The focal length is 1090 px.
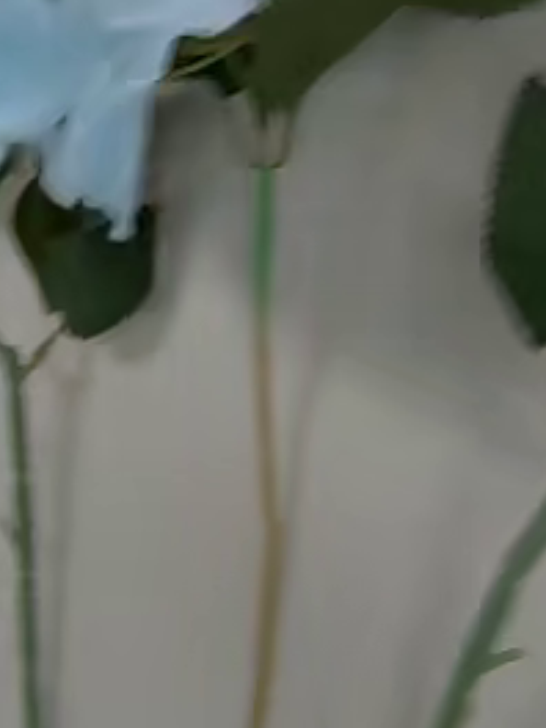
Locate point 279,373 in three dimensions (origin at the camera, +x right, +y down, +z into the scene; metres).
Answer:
(0.002, 0.002, 0.333)

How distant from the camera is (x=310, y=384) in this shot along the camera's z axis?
1.075 feet

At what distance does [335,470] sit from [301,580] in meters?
0.034

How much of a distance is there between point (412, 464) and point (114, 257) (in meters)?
0.111

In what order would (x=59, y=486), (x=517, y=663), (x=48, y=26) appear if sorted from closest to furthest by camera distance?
(x=48, y=26) < (x=517, y=663) < (x=59, y=486)

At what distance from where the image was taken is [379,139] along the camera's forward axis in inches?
12.26

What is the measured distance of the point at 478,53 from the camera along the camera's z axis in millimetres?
294

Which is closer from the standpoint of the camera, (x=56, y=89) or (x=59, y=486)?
(x=56, y=89)

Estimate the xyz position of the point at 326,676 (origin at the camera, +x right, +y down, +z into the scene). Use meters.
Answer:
(0.014, 0.086, 0.328)

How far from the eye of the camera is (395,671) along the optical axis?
0.316 m

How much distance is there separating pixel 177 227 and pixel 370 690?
0.485 feet

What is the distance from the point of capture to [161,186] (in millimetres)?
357

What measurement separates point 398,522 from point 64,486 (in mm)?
127

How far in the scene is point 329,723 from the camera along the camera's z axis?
328 millimetres

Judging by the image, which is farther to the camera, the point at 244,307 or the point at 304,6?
the point at 244,307

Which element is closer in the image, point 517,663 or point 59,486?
point 517,663

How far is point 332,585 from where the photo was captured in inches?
12.83

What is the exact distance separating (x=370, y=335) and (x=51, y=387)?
0.130 meters

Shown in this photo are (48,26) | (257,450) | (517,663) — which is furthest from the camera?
(257,450)

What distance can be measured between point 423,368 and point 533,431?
0.034 m

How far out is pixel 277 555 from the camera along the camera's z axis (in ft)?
1.101

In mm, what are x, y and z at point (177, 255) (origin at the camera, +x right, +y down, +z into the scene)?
(-31, -36, 354)

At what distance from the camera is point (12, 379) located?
1.228ft
